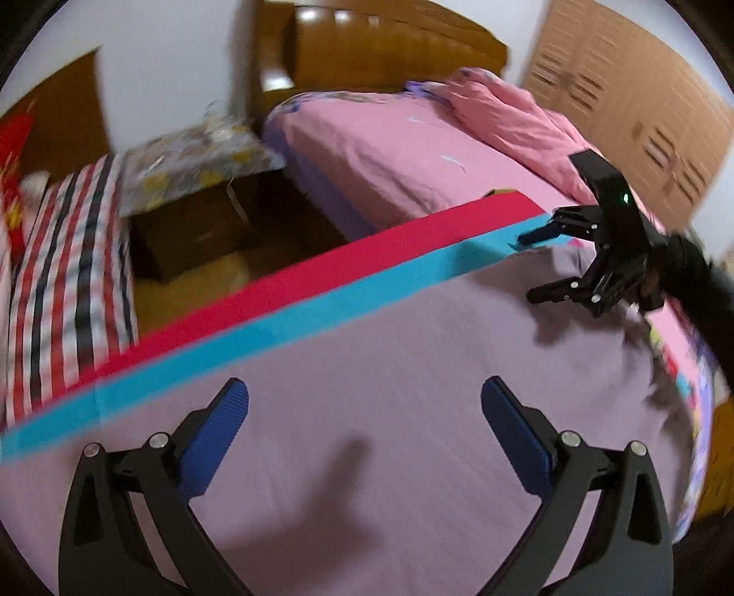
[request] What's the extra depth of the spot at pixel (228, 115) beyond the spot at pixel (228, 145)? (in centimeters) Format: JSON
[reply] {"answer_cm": 13.0}
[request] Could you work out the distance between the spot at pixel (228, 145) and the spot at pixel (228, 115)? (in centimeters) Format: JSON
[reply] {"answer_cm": 30.1}
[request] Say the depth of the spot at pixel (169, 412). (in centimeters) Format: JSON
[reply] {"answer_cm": 13.8}
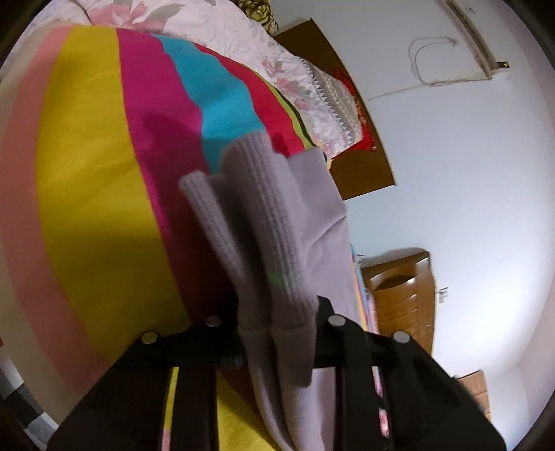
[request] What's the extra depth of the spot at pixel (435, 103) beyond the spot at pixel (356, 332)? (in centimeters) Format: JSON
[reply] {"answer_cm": 94.7}
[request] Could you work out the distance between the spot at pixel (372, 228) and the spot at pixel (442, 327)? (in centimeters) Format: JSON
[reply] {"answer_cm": 143.6}
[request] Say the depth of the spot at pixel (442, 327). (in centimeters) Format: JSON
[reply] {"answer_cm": 155.1}
